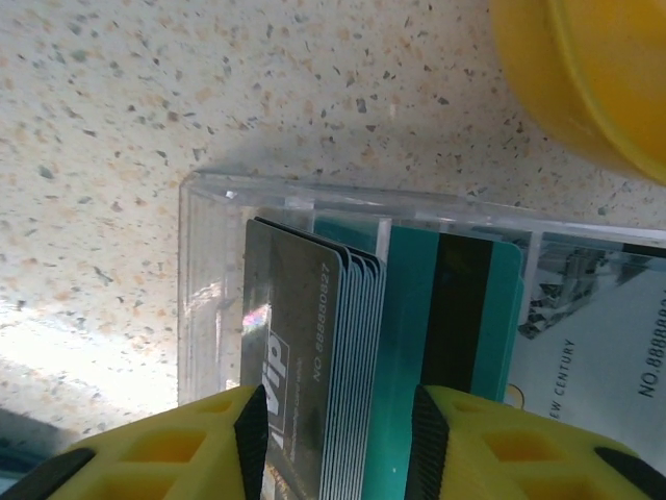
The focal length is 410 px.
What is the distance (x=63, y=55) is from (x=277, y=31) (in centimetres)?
6.1

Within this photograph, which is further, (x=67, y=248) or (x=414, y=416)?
(x=67, y=248)

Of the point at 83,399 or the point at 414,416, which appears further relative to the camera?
the point at 83,399

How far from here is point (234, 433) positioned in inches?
2.70

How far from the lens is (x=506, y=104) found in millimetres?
141

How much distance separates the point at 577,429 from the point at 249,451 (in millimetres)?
58

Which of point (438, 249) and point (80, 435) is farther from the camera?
point (80, 435)

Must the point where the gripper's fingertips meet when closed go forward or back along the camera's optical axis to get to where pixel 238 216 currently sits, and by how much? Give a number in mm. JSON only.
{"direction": "forward", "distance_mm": 39}

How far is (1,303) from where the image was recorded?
12.5 cm

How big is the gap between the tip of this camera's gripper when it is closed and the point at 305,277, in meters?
0.030

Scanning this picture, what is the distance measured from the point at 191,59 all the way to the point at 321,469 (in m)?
0.117

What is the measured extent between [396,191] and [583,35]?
0.080m

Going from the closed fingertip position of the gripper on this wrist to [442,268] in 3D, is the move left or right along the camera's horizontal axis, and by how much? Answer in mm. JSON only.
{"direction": "right", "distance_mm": 24}

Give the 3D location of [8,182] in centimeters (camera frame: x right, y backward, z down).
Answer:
(-9.6, -11.9, -2.1)

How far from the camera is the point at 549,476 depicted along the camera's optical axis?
0.185 ft

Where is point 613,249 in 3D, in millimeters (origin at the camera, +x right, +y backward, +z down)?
(69, -100, -1)

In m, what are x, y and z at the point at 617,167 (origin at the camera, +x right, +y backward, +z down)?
(0.068, -0.096, -0.021)

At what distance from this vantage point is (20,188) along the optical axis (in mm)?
119

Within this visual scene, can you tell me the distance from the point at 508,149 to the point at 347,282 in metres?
0.095

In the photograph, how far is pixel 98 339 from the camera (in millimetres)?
132

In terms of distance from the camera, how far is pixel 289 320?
9.9 centimetres

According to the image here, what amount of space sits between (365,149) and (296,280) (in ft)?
0.197

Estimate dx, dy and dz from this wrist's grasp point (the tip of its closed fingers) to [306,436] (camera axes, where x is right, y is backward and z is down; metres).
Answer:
(-0.008, -0.001, 0.008)

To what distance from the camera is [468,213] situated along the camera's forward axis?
0.480ft

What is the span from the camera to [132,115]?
0.396 feet
